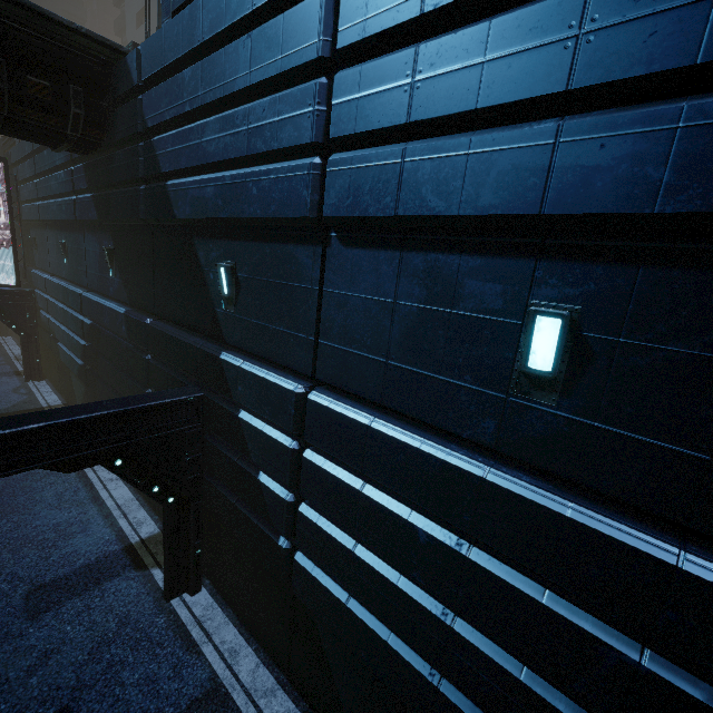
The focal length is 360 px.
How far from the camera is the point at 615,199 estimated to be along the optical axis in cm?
268

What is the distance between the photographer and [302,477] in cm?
551

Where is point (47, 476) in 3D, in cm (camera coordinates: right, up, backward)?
(-1026, -397, -1183)

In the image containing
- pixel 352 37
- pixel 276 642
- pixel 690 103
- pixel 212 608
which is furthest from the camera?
pixel 212 608

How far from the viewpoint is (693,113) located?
93.2 inches

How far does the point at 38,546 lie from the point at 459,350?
38.5 feet

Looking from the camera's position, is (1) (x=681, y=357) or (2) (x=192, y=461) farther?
(2) (x=192, y=461)

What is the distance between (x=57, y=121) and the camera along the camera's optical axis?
8.60m

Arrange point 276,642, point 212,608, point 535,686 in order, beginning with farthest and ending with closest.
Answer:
point 212,608, point 276,642, point 535,686

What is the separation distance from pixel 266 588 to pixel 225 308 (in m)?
5.52

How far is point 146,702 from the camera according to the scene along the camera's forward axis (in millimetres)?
6250

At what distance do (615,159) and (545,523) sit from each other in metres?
3.05

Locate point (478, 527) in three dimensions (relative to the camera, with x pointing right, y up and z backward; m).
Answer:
(1.26, -1.77, -3.69)

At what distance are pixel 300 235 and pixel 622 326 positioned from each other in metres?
4.13

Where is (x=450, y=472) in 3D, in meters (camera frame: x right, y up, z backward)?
(1.01, -1.25, -3.83)

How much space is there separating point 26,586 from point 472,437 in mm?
10604

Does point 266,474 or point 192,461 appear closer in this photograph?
point 266,474

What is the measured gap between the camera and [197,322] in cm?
765

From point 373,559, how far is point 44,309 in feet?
67.2

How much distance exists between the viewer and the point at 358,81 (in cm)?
407

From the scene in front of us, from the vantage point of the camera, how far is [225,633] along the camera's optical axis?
7.55 metres

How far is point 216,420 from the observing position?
7.12 meters

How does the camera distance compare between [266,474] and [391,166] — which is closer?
[391,166]
